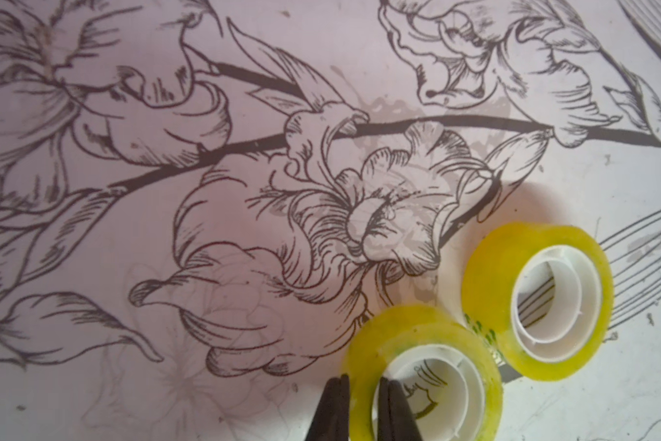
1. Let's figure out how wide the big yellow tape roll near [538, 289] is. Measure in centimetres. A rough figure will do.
5 centimetres
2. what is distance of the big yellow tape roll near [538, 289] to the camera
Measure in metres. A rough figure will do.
0.12 metres
